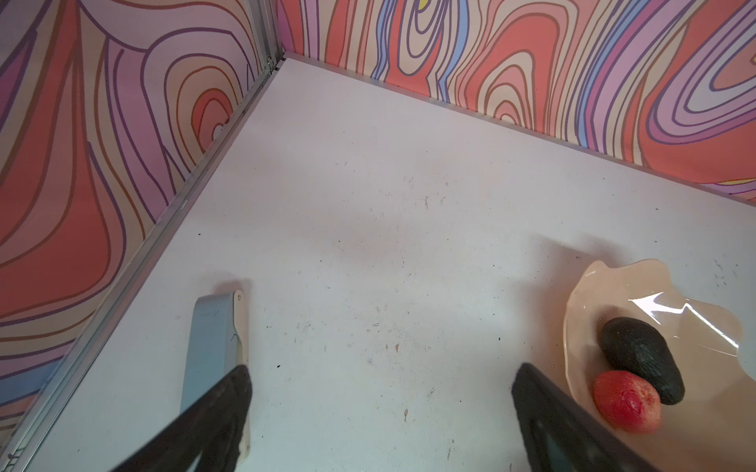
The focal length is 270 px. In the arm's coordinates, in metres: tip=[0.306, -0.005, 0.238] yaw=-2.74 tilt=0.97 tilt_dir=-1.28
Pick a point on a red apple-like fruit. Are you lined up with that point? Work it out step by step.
Red apple-like fruit: pixel (626, 399)
Spot straight below the gripper: (345, 384)
Error right in the picture: about 0.296 m
Error up in the picture: about -0.017 m
Picture right, in the arm's axes = (cos(yaw), sin(yaw)) = (cos(-2.74), sin(-2.74)) = (-0.920, -0.391)
Picture up, in the arm's axes = (-sin(yaw), cos(yaw)) = (0.391, -0.920)
Move = error right * picture right + error up * picture up = 0.296 * (-0.920, -0.391) + (-0.017) * (0.391, -0.920) = (-0.279, -0.100) m
Goal = tip + move = (0.306, -0.005) + (-0.279, -0.100) = (0.027, -0.105) m
Length of the move = sqrt((-0.279)^2 + (-0.100)^2) = 0.296 m
Lined up (within 0.02 m)? 0.296 >= 0.02, so no
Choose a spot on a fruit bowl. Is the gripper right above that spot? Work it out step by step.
Fruit bowl: pixel (689, 443)
Spot straight below the gripper: (345, 384)
Error right in the picture: about 0.390 m
Error up in the picture: about -0.060 m
Picture right, in the arm's axes = (cos(yaw), sin(yaw)) = (cos(-2.74), sin(-2.74)) = (-0.920, -0.391)
Picture up, in the arm's axes = (-sin(yaw), cos(yaw)) = (0.391, -0.920)
Move = error right * picture right + error up * picture up = 0.390 * (-0.920, -0.391) + (-0.060) * (0.391, -0.920) = (-0.382, -0.097) m
Goal = tip + move = (0.306, -0.005) + (-0.382, -0.097) = (-0.076, -0.102) m
Length of the move = sqrt((-0.382)^2 + (-0.097)^2) = 0.394 m
Lined up (within 0.02 m)? 0.394 >= 0.02, so no
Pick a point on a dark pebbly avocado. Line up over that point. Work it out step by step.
Dark pebbly avocado: pixel (634, 346)
Spot straight below the gripper: (345, 384)
Error right in the picture: about 0.325 m
Error up in the picture: about 0.031 m
Picture right, in the arm's axes = (cos(yaw), sin(yaw)) = (cos(-2.74), sin(-2.74)) = (-0.920, -0.391)
Picture up, in the arm's axes = (-sin(yaw), cos(yaw)) = (0.391, -0.920)
Move = error right * picture right + error up * picture up = 0.325 * (-0.920, -0.391) + 0.031 * (0.391, -0.920) = (-0.287, -0.156) m
Goal = tip + move = (0.306, -0.005) + (-0.287, -0.156) = (0.019, -0.161) m
Length of the move = sqrt((-0.287)^2 + (-0.156)^2) = 0.327 m
Lined up to begin with (within 0.02 m)? 0.327 >= 0.02, so no
